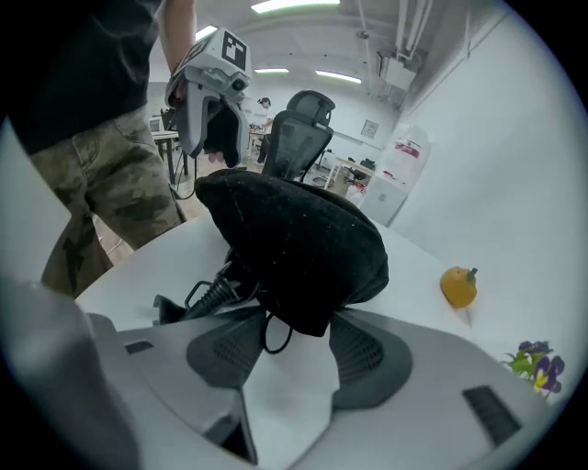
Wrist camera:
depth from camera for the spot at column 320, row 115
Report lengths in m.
0.628 m
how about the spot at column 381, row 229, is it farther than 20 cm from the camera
yes
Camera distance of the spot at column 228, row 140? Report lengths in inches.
6.4 in
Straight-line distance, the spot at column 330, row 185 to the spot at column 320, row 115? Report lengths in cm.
302.8 cm
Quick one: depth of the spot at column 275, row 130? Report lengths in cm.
58.2 cm
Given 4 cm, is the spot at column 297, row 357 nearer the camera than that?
no
